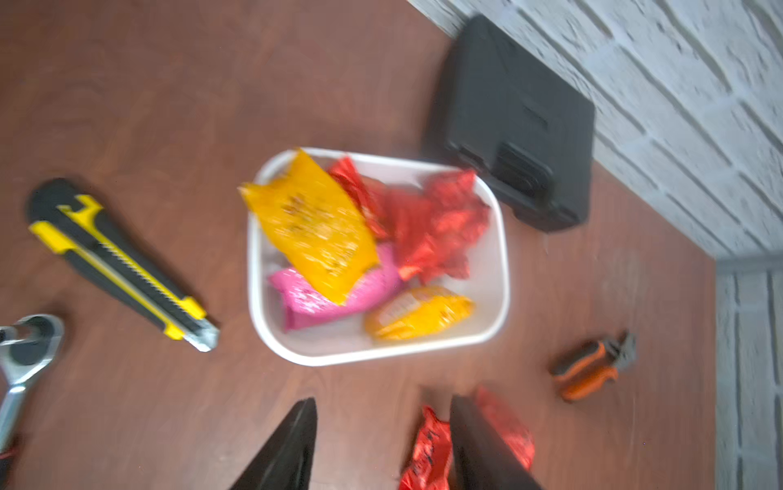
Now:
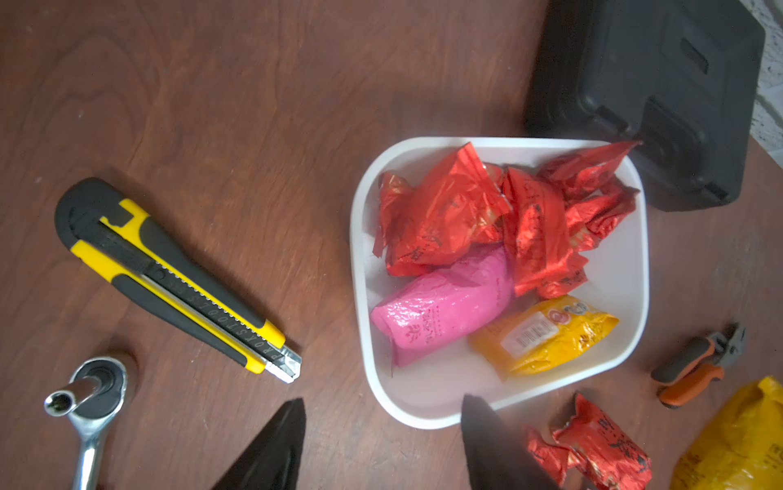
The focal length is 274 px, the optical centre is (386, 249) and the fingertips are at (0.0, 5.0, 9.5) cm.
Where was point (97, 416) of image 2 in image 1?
[28, 363]
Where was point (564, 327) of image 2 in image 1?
[425, 303]
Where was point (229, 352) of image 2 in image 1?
[152, 318]
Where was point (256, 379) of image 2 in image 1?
[177, 349]
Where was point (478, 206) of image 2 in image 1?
[356, 203]
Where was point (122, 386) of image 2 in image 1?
[55, 341]
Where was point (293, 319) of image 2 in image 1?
[215, 299]
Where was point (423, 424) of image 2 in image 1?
[307, 361]
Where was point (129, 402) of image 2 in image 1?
[58, 358]
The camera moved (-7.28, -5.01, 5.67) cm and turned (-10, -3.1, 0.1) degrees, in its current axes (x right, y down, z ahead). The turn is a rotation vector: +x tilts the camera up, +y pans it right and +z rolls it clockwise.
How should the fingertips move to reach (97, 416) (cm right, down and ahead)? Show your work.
Same point in image 1: (28, 363)
Lens distortion: small
With the camera's turn undone = (28, 363) rotated by (10, 3.1, -0.1) degrees = (82, 306)
Disparity in y = 306 - 416 = -110 px
Pixels from centre = 306 - 249 = 57 px
Depth = (focal length * move down - pixels from centre * move ahead) / disparity = (274 * (-5.01) - 57 * 5.67) / (-110) = (-1372.74 - 323.19) / (-110) = -1695.93 / (-110) = 15.4 cm
Right of the camera ≈ -16.3 cm
Down from the camera ≈ 8.8 cm
From the fingertips = (right, down, depth) - fingertips = (-16.3, 8.8, 15.4) - (0.0, 5.0, 9.5) = (-16.3, 3.8, 5.9) cm
If I closed now, would that point be between the fingertips? no
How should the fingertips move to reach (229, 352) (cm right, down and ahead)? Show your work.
Same point in image 1: (152, 318)
Lens distortion: small
With the camera's turn undone = (152, 318) rotated by (10, 3.1, -0.1) degrees = (182, 267)
Disparity in y = 267 - 352 = -85 px
Pixels from centre = 267 - 249 = 18 px
Depth = (focal length * move down - pixels from centre * move ahead) / disparity = (274 * (-5.01) - 18 * 5.67) / (-85) = (-1372.74 - 102.06) / (-85) = -1474.8 / (-85) = 17.4 cm
Right of the camera ≈ -10.0 cm
Down from the camera ≈ 6.1 cm
From the fingertips = (right, down, depth) - fingertips = (-10.0, 6.1, 17.4) - (0.0, 5.0, 9.5) = (-10.0, 1.1, 7.9) cm
If I closed now, would that point be between the fingertips? no
